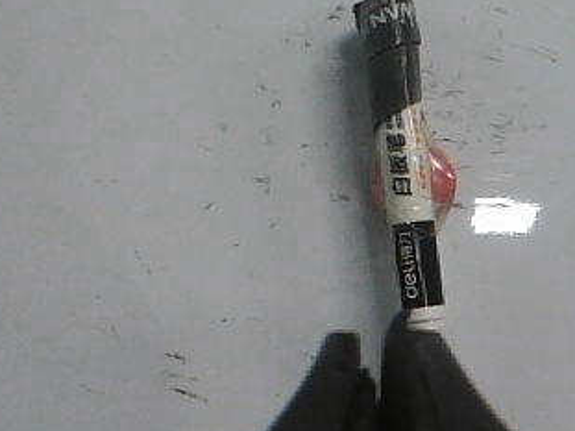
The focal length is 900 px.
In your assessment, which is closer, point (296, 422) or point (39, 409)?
point (296, 422)

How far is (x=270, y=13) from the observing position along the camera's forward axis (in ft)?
1.074

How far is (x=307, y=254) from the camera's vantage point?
0.319 m

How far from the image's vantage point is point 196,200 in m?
0.326

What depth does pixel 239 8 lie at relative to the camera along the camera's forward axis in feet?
1.079

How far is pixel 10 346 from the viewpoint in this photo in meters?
0.331

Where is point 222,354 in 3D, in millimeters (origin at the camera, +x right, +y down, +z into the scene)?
(-22, 48, 321)

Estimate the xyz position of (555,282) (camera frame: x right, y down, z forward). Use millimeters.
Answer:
(93, 23, 308)

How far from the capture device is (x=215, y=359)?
12.64 inches

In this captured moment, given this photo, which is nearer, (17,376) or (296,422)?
(296,422)

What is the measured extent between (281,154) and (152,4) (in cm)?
7.2

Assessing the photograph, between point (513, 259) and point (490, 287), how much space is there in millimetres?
12

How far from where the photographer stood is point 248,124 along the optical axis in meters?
0.325

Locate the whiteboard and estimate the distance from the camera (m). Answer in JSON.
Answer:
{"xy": [17, 65], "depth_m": 0.338}

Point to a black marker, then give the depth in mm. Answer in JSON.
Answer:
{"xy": [400, 156], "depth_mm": 290}

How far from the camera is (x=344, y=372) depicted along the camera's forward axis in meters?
0.114

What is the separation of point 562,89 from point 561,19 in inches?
1.00
